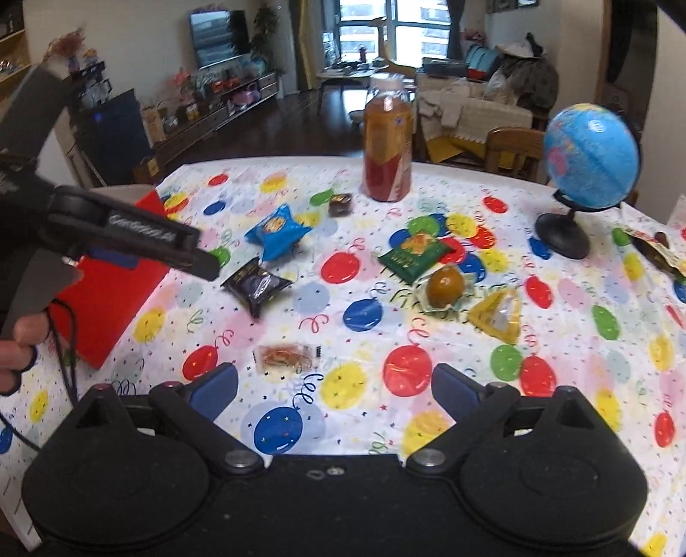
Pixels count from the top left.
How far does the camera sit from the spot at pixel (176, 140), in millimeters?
2254
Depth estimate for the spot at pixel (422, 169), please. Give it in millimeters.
523
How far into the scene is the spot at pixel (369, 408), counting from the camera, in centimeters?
24.9
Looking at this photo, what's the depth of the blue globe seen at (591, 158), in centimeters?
24.5
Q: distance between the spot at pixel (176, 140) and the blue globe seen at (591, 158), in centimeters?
283.1
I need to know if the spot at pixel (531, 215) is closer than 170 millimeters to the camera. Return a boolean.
false
